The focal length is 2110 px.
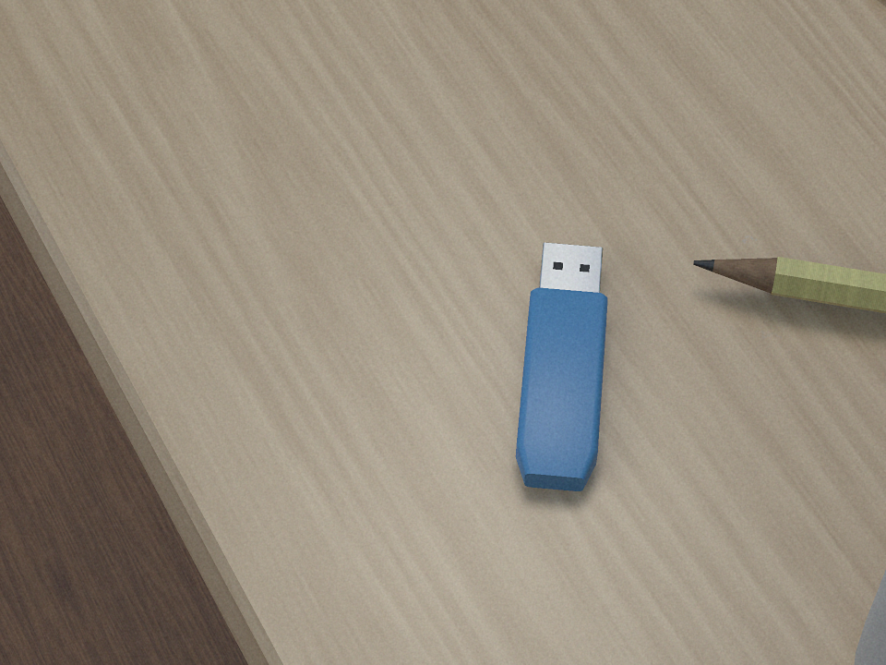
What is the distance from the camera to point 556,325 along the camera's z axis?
1.342 feet

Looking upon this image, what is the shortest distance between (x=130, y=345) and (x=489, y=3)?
11.5cm

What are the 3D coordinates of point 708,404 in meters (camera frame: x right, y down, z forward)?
(0.051, 0.014, 0.408)

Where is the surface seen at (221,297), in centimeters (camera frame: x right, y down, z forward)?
(-4.4, -0.7, 42.1)

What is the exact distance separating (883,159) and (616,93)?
2.27 inches

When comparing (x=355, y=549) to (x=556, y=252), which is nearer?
(x=355, y=549)

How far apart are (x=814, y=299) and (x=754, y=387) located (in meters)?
0.021

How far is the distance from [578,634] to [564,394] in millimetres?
47

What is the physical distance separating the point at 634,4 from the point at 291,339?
11.4 centimetres

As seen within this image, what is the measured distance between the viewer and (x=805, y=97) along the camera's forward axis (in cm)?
45.1

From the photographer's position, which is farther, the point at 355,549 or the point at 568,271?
the point at 568,271

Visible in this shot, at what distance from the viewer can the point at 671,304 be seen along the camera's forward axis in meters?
0.421

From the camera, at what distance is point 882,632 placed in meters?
0.349

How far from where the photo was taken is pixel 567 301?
16.23 inches

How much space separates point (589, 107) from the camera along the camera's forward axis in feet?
1.472

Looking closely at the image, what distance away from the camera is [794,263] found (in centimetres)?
41.4

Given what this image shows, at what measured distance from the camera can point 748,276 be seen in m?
0.415

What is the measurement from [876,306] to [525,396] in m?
0.072

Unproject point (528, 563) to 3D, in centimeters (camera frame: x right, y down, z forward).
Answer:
(1.6, 4.2, 38.8)

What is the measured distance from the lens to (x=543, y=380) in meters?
0.402
